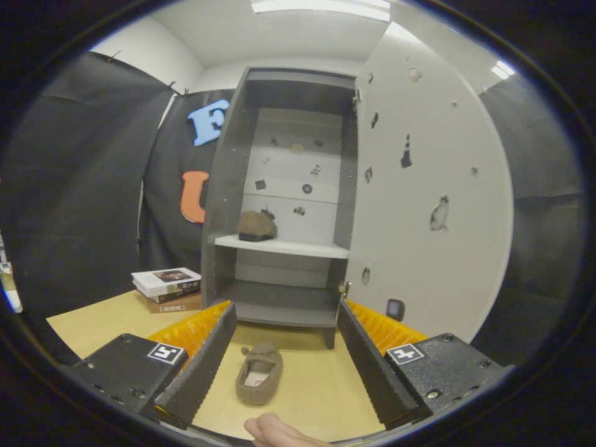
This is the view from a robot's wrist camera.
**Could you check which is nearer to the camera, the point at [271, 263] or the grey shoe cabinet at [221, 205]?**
The nearer one is the grey shoe cabinet at [221, 205].

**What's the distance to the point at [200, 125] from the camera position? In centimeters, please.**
91.7 cm or so.

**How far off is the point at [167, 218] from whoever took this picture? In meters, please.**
About 0.884 m.

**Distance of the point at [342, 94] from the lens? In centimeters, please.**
Roughly 53.0 cm from the viewpoint.

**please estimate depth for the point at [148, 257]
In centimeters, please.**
Somewhere near 87.7 cm.

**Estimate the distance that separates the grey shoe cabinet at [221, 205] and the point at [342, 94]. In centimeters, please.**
approx 57.9 cm

